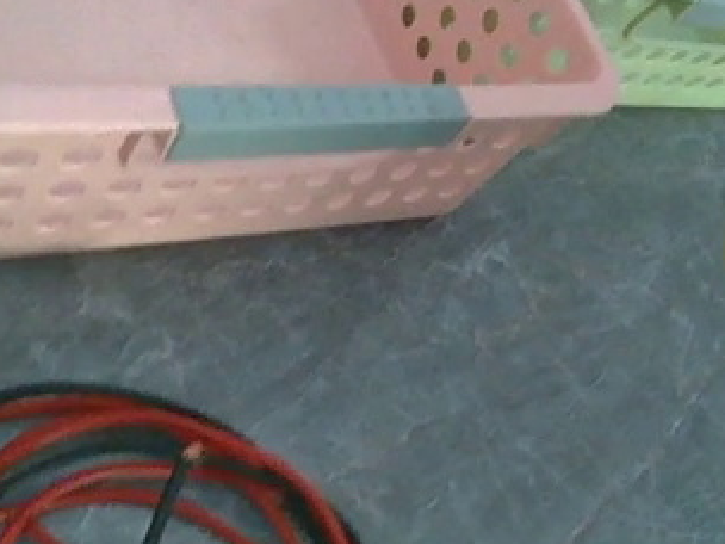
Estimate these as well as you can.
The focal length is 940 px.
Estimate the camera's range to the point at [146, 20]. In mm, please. 313 mm
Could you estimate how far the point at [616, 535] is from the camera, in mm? 304 mm
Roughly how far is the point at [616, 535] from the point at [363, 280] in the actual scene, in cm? 11.6 cm
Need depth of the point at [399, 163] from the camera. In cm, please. 27.5 cm
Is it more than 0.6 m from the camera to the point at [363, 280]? Nope
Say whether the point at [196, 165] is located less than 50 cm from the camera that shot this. Yep
